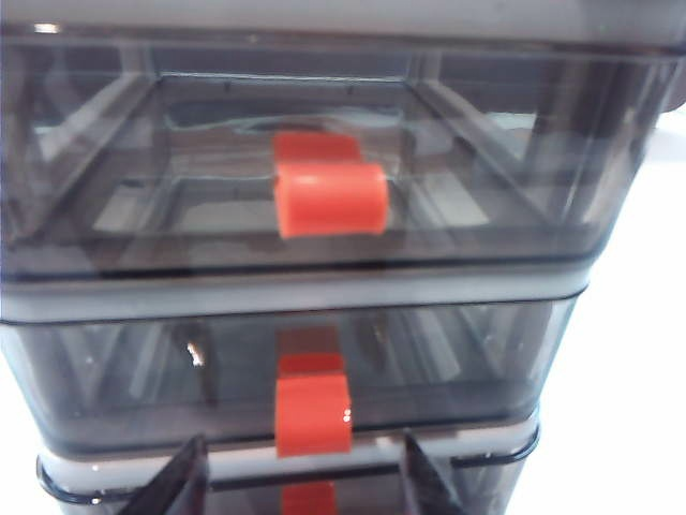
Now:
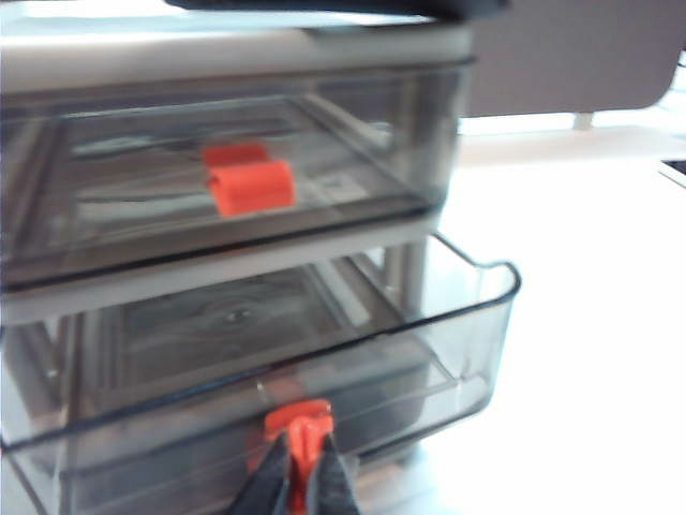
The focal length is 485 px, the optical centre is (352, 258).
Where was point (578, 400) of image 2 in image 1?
out of view
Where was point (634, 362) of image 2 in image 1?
out of view
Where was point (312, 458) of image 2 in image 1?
on the gripper
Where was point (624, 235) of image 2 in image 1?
out of view
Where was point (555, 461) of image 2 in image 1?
out of view
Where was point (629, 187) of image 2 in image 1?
out of view
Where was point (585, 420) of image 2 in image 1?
out of view
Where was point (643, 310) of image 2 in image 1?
out of view
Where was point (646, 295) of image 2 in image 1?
out of view
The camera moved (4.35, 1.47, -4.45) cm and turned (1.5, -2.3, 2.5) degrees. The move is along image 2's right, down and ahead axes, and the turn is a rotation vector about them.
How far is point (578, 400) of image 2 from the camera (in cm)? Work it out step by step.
Same point in image 1: out of view, so can't triangulate
Depth by eye ≈ 21.6 cm
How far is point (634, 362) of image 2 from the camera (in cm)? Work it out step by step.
Same point in image 1: out of view, so can't triangulate
Depth by eye ≈ 23.8 cm
